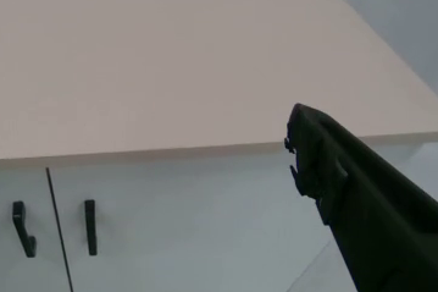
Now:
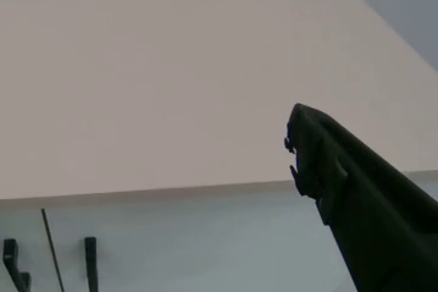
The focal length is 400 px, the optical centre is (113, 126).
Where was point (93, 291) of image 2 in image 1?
[92, 252]
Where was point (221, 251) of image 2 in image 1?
[206, 213]
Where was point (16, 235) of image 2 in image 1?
[24, 198]
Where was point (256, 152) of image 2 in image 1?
[232, 119]
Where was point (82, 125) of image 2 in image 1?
[81, 97]
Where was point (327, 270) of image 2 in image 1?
[303, 234]
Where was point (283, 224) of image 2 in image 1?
[259, 187]
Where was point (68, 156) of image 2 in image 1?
[70, 124]
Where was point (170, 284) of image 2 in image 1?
[161, 247]
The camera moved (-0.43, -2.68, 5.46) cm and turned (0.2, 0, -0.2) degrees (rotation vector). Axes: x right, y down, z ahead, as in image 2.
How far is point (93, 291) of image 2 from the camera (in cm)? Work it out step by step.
Same point in image 1: (92, 252)
Lens distortion: small
Corrected for the turn = (92, 252) rotated by (-0.2, 0, 0.2) degrees = (92, 253)
Parallax in y = 253 - 291 = -38 px
Pixels from centre = 253 - 126 = 127 px
Depth = (focal length * move down - pixels from centre * move ahead) / parallax = (400 * (-2.68) - 127 * 5.46) / (-38) = (-1072 - 693.42) / (-38) = -1765.42 / (-38) = 46.5 cm
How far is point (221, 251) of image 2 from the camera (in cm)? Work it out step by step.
Same point in image 1: (206, 213)
Lens distortion: small
Corrected for the turn = (206, 213) rotated by (-0.2, 0, 0.2) degrees = (206, 215)
Parallax in y = 215 - 251 = -36 px
Pixels from centre = 215 - 126 = 89 px
Depth = (focal length * move down - pixels from centre * move ahead) / parallax = (400 * (-2.68) - 89 * 5.46) / (-36) = (-1072 - 485.94) / (-36) = -1557.94 / (-36) = 43.3 cm
